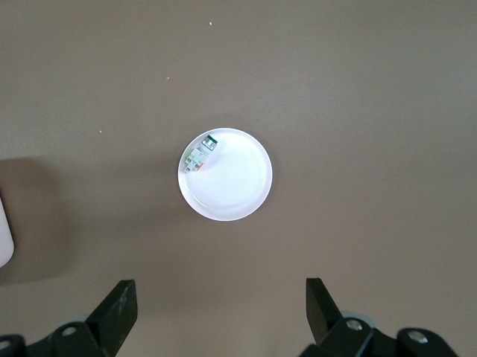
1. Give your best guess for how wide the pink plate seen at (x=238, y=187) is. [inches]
7.4 inches
